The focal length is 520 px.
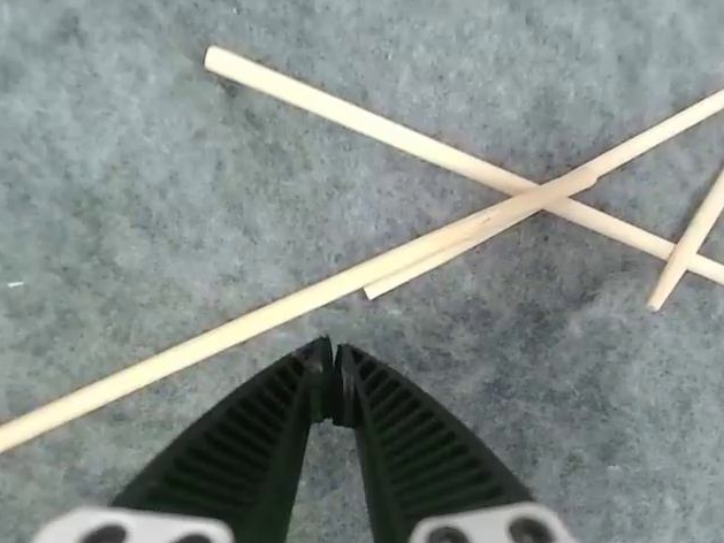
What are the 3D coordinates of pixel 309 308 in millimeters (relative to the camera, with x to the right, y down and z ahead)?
(-14, 10, 140)

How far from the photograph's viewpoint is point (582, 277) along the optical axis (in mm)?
160

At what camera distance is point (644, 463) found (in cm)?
16.7

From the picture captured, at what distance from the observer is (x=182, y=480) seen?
0.083m

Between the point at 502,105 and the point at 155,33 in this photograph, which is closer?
the point at 155,33

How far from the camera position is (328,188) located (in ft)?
0.462

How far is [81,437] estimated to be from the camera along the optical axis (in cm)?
13.0

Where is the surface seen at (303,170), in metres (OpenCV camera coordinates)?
(-0.016, -0.027, 0.139)

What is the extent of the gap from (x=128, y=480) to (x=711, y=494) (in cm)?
18.6

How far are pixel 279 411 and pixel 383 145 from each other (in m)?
0.078

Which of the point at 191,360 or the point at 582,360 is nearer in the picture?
the point at 191,360

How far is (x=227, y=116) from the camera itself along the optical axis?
13.4 centimetres

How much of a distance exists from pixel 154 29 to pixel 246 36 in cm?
2.2

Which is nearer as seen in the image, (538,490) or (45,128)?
(45,128)

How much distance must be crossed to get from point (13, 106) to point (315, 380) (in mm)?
95

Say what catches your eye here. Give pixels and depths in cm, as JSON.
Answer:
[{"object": "long wooden chopstick", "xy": [260, 323], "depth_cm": 13.7}]

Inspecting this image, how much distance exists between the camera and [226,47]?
133 mm

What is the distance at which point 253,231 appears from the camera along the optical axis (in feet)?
0.449
